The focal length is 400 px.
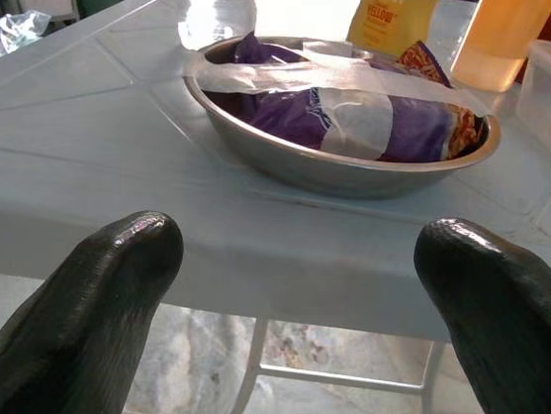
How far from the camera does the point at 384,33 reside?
0.327 metres

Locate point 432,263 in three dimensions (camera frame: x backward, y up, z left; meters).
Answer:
(-0.094, -0.013, -0.037)

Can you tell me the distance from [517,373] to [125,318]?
6.7 cm

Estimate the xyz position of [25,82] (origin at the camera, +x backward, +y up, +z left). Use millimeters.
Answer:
(-230, 71, 144)

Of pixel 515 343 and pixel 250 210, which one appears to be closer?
pixel 515 343

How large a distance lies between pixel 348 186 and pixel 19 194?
132mm

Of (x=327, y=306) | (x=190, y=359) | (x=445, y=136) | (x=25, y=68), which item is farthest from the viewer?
(x=190, y=359)

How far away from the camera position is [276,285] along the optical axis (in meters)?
0.153

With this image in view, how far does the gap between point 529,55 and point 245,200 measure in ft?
0.881

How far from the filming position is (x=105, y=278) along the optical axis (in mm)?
66

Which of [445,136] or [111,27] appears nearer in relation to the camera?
[445,136]

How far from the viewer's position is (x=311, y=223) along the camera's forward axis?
165 millimetres

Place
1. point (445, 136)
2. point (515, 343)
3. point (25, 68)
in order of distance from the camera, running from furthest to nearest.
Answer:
point (25, 68), point (445, 136), point (515, 343)

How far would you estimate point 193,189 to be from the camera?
173mm

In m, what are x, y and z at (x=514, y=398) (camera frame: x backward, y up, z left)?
(-0.066, -0.032, -0.040)

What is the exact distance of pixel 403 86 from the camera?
21.7 cm

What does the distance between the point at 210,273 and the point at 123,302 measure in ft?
0.271

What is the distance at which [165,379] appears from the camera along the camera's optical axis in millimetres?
875

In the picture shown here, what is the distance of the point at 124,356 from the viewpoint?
72 mm

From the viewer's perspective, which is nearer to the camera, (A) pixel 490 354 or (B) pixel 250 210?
(A) pixel 490 354

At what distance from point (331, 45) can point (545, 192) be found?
0.160m

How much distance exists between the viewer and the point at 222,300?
0.517ft

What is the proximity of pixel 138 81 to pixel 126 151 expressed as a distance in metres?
0.082
